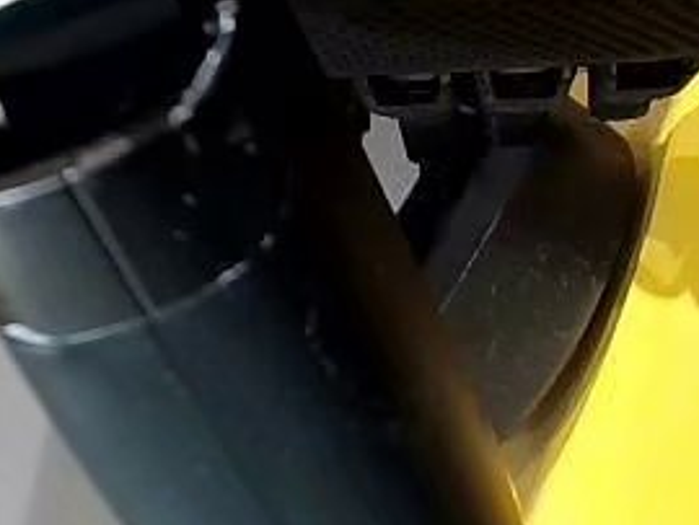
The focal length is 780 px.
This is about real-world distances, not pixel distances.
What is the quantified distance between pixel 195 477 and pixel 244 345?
0.012 metres

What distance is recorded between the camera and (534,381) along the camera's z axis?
178 mm

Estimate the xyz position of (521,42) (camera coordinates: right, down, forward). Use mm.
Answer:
(15, -20, 71)

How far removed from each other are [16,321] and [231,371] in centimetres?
1.5

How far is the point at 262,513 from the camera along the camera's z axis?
62 mm

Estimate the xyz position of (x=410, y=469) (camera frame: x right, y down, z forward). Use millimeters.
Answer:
(5, 17, 64)

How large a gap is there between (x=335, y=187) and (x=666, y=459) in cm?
10.8

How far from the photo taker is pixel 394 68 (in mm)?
76

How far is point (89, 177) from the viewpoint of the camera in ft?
0.175

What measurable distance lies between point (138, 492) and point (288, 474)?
0.040 feet

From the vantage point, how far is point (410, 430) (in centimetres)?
6.4

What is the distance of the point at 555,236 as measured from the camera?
161 millimetres

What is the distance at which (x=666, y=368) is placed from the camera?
0.152 m

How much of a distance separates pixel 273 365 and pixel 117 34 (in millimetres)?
24

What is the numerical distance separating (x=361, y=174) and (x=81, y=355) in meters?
0.025

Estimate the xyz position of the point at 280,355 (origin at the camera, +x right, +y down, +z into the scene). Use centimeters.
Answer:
(-0.5, 0.7, 5.9)

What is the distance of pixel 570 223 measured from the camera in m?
0.161

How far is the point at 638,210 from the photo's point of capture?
0.563 feet
